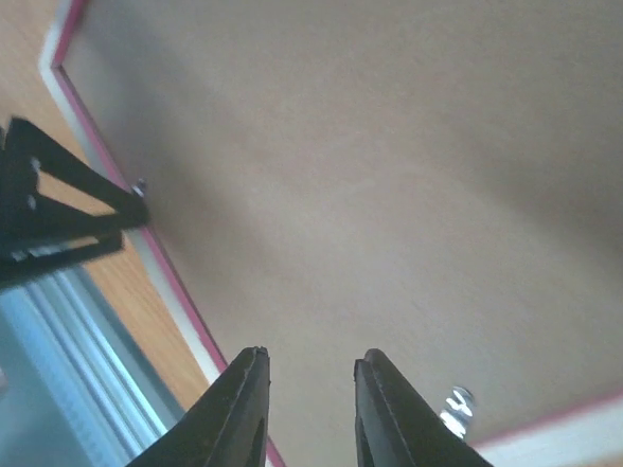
| depth at the board located at (377, 162) | 17.0 centimeters. |
| camera distance the spot at (149, 353) minus the spot at (248, 24) | 10.9 centimeters. |
| the spot at (224, 121) vs the spot at (154, 265) farther | The spot at (154, 265). |
| which nearer the spot at (367, 56) or the spot at (91, 194) | The spot at (367, 56). |
